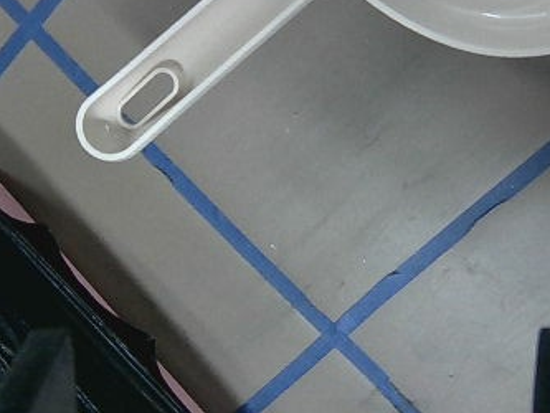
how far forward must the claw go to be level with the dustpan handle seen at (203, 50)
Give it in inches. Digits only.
6.8
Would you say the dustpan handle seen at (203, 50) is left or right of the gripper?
left
